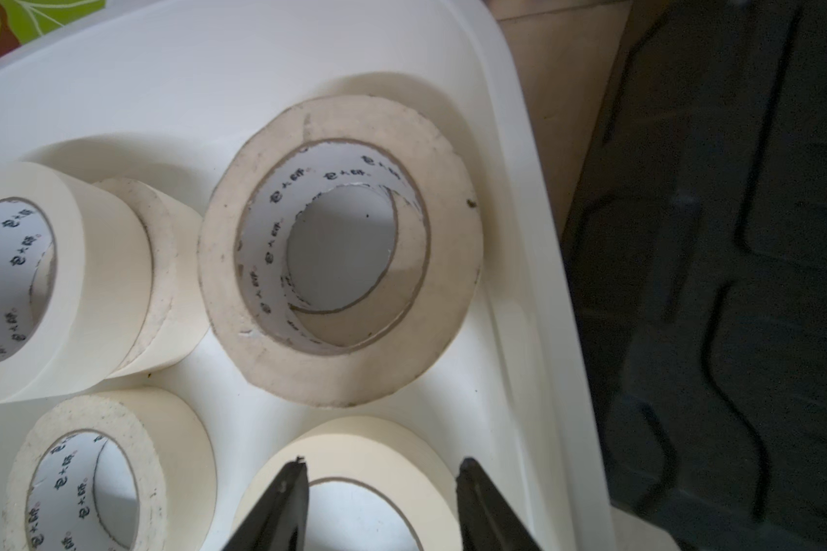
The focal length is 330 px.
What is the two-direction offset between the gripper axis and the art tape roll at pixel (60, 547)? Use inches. Left 7.5 inches / down 5.0 inches.
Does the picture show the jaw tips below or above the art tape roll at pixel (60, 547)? Above.
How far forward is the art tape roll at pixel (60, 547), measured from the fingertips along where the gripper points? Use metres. 0.048 metres.
